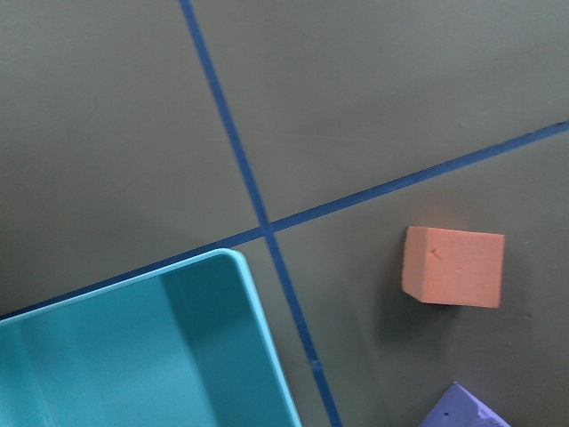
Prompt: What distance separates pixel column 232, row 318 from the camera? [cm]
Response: Approximately 38.7 cm.

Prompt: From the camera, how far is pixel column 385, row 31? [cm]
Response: Approximately 38.9 cm.

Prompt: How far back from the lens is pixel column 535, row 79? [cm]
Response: Approximately 39.1 cm.

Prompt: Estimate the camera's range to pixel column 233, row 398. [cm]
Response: Approximately 38.8 cm.

